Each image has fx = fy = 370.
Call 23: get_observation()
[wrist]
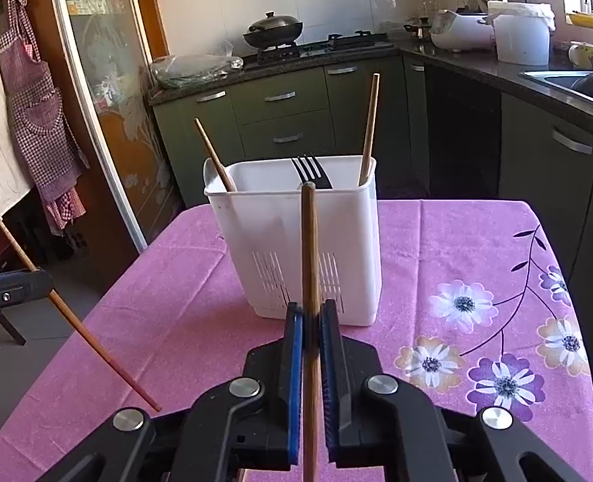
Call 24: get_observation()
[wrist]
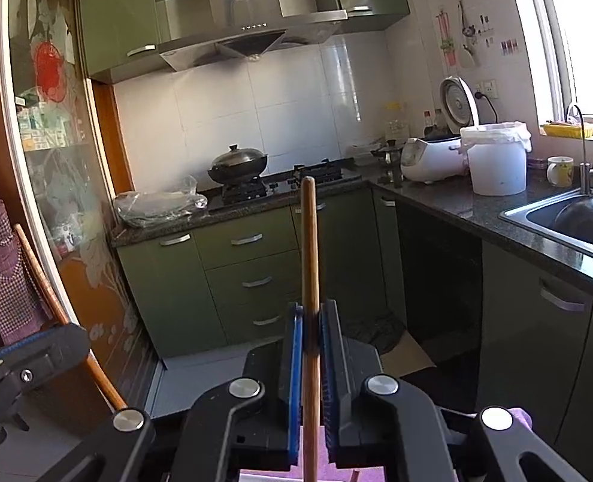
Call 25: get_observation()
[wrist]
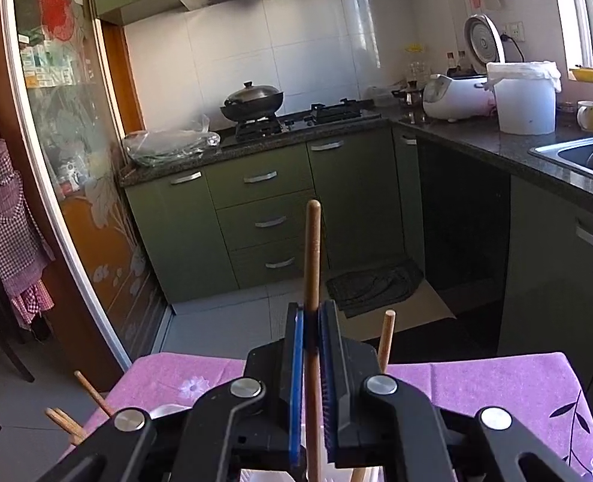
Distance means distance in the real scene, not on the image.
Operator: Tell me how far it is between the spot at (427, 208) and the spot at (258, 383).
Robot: 143.9 centimeters
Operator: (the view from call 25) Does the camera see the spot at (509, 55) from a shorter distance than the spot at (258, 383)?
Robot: No
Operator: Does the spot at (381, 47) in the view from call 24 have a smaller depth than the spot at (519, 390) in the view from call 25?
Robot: No
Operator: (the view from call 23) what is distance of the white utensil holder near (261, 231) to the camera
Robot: 31.5 centimeters
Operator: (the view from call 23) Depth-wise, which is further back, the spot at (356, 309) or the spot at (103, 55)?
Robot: The spot at (103, 55)
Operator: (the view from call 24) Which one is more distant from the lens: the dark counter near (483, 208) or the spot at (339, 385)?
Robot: The dark counter near (483, 208)
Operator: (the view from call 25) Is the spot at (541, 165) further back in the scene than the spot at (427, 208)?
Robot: No
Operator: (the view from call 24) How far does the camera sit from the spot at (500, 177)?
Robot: 103.6 centimeters
